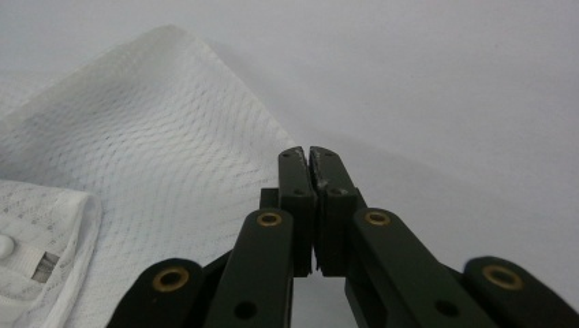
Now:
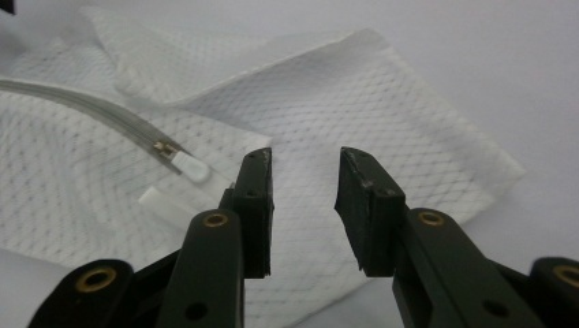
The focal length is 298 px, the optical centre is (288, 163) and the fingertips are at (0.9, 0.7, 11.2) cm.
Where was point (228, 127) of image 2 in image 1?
[33, 187]
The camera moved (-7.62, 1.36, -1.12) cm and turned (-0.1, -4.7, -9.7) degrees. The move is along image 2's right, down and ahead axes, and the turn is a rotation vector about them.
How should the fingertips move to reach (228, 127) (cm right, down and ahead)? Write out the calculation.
In image 1: (33, 187)
Lens distortion: small
With the camera's turn undone = (33, 187) rotated by (0.1, 4.7, 9.7) degrees = (72, 146)
Shift in x = 72 − 228 = -156 px
Pixels from centre = 72 − 288 = -216 px
Depth = (focal length × move right − pixels from centre × move ahead) / shift = (298 × (-7.62) − (-216) × (-1.12)) / (-156) = (-2270.76 − 241.92) / (-156) = -2512.68 / (-156) = 16.1 cm
Right of the camera = (x − centre x) × depth / focal length = (228 − 288) × 16.1 / 298 = -3.2 cm
Down from the camera = (y − centre y) × depth / focal length = (127 − 163) × 16.1 / 298 = -1.9 cm
Offset = (right, down, depth) − fingertips = (-3.2, -1.9, 16.1) − (0.9, 0.7, 11.2) = (-4.1, -2.6, 4.9) cm
Would closing now pinch that exact spot? no
